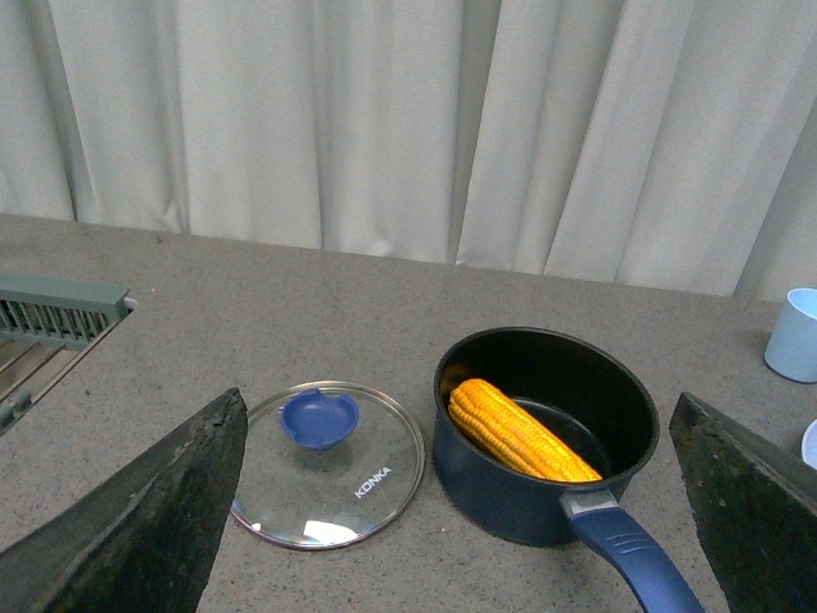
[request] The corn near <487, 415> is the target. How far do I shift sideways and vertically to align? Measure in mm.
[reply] Right: 54 mm, down: 210 mm.
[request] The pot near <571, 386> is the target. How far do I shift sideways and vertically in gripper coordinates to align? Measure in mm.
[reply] Right: 139 mm, down: 222 mm.
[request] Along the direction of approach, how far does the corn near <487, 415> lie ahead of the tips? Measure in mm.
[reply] 237 mm.
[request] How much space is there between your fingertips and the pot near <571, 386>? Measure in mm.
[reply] 392 mm.
